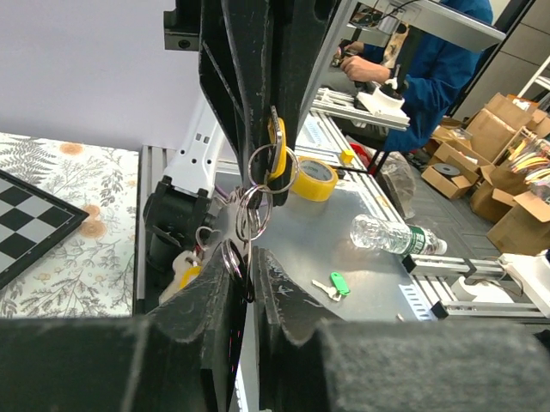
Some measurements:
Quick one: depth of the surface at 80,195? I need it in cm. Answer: about 59.4 centimeters
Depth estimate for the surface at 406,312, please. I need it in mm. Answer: about 649 millimeters
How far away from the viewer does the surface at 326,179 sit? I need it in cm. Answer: about 82.6 centimeters
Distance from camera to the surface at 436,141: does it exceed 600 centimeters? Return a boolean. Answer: false
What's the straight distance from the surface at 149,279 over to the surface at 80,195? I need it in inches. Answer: about 8.2 inches
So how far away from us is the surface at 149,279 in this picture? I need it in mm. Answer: about 509 millimeters
